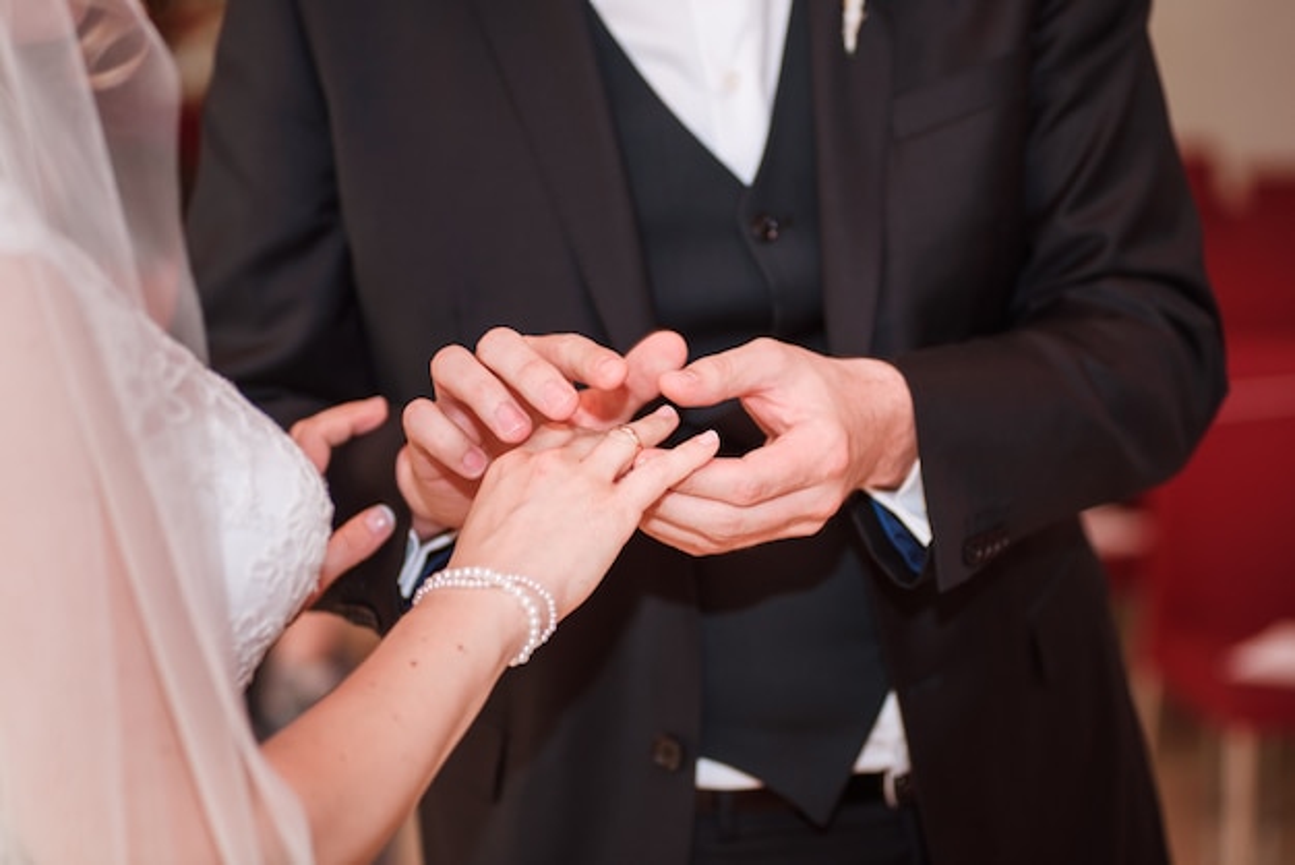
A ruler laid along the pearl bracelet would read about 0.062 m.
In this image, the depth of the pearl bracelet is roughly 1.132 m.
